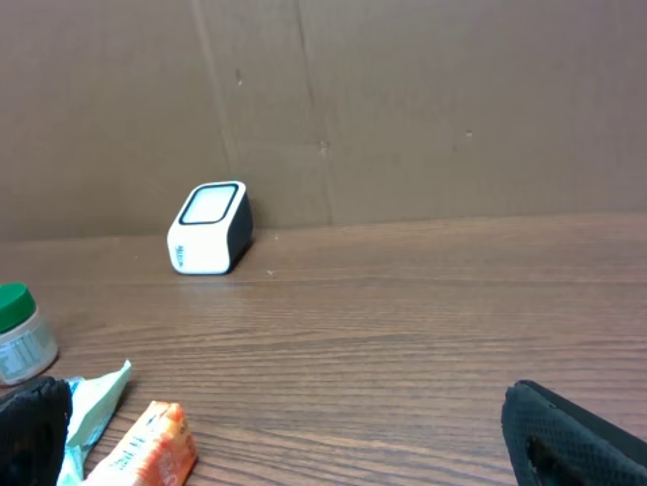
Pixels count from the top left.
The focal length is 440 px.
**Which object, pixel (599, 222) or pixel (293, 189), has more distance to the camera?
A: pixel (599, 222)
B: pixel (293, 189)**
B: pixel (293, 189)

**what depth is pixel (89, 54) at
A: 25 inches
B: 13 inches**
A: 25 inches

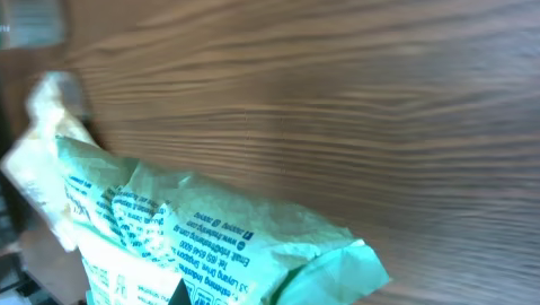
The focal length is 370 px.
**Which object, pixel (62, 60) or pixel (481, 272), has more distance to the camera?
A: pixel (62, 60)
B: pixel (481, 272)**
A: pixel (62, 60)

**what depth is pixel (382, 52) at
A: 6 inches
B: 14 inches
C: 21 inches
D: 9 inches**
A: 6 inches

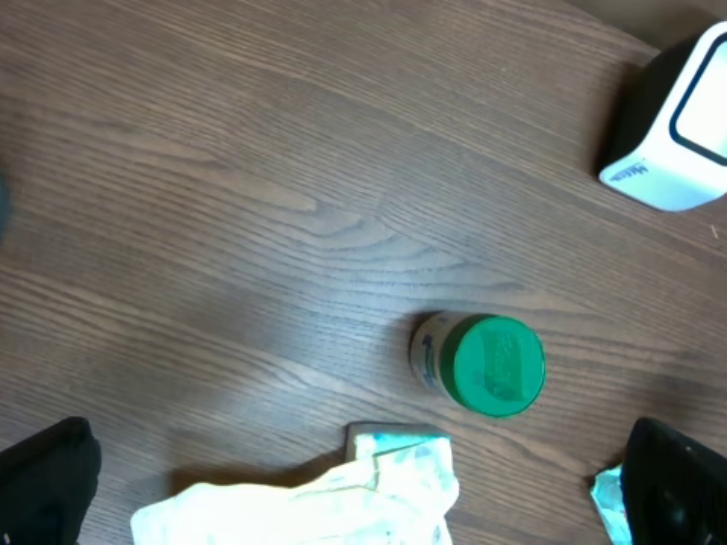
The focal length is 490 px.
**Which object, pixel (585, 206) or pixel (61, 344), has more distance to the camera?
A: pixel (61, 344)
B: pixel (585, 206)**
B: pixel (585, 206)

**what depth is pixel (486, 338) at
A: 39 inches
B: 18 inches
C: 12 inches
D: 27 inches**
C: 12 inches

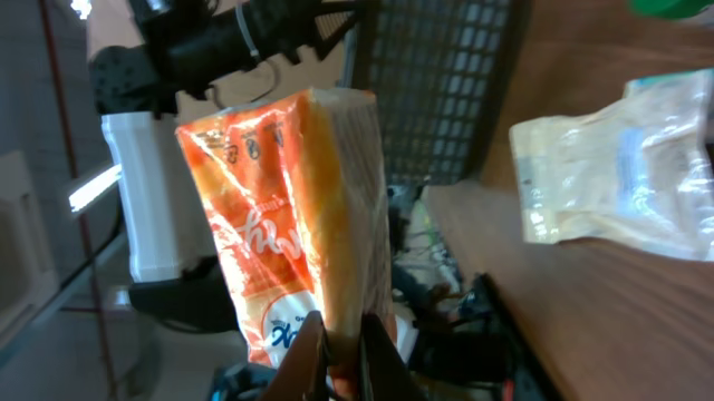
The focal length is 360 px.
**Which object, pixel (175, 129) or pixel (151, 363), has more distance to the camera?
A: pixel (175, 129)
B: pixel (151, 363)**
B: pixel (151, 363)

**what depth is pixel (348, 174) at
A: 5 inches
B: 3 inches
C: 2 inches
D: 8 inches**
B: 3 inches

